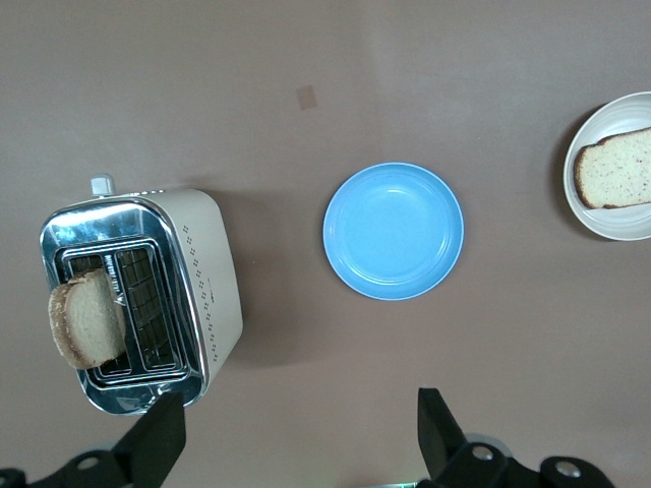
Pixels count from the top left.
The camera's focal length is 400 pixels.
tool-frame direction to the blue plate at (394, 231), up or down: up
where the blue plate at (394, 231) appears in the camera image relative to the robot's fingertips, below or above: above
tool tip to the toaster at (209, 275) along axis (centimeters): 31.9
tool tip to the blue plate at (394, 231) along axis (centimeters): 41.9
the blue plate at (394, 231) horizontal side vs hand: right
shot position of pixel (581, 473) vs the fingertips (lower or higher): lower
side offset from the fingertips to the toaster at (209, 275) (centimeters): 13.7 left
